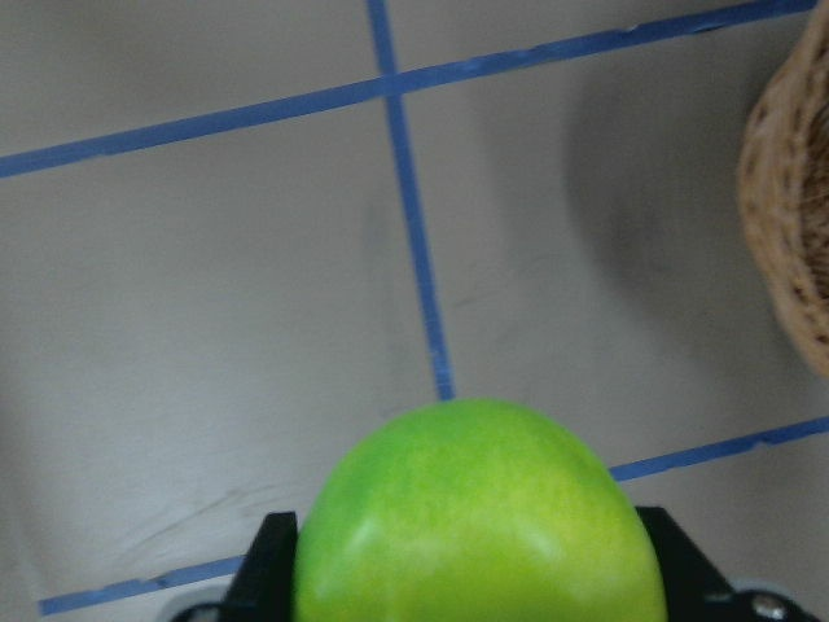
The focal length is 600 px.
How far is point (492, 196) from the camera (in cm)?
31.9
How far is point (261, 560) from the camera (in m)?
0.124
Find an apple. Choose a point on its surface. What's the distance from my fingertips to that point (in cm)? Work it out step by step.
Where the fingertips would meet: at (461, 528), depth ≈ 16.0 cm
Apple: at (470, 512), depth ≈ 12.5 cm
Forward = object depth - fingertip depth = 12.5 - 16.0 = -3.5 cm
Right of the fingertips ≈ -0.1 cm
Down from the fingertips ≈ -1.6 cm
Total distance = sqrt(forward^2 + right^2 + down^2) = sqrt((-3.5)^2 + (-0.1)^2 + (-1.6)^2) = 3.8 cm
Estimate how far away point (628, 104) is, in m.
0.317
